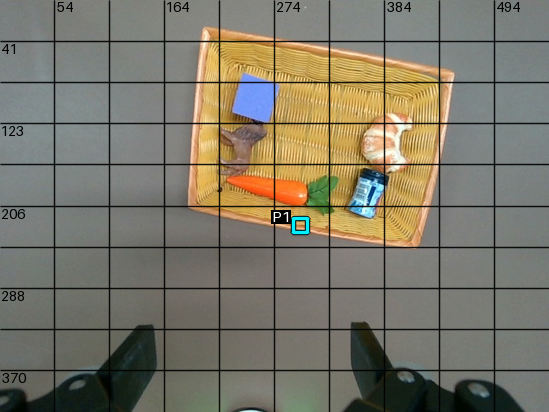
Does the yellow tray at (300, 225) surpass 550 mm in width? No
